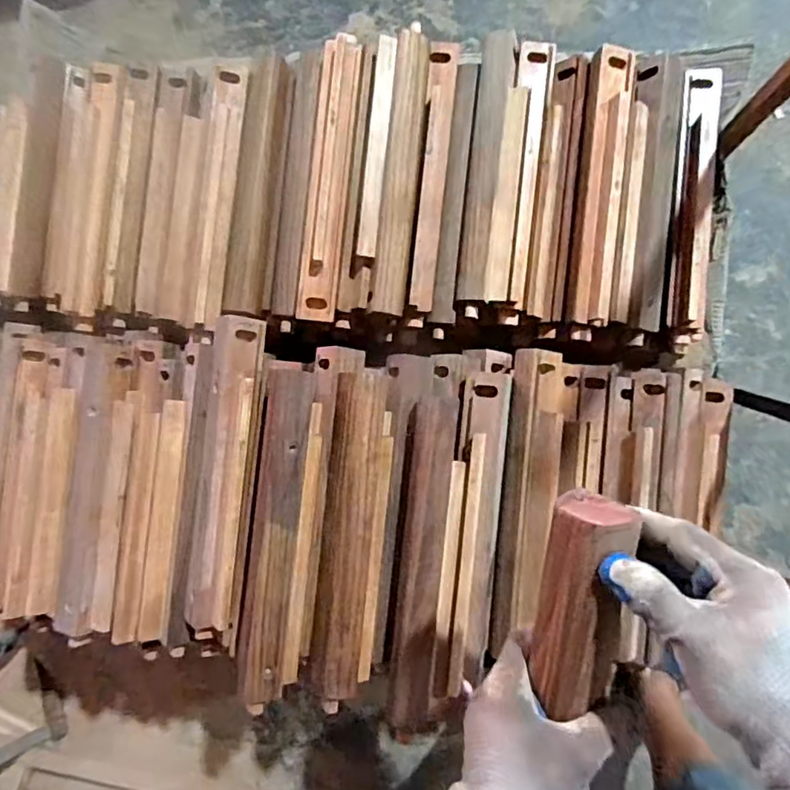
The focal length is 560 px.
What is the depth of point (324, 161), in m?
0.708
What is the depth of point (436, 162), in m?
0.735
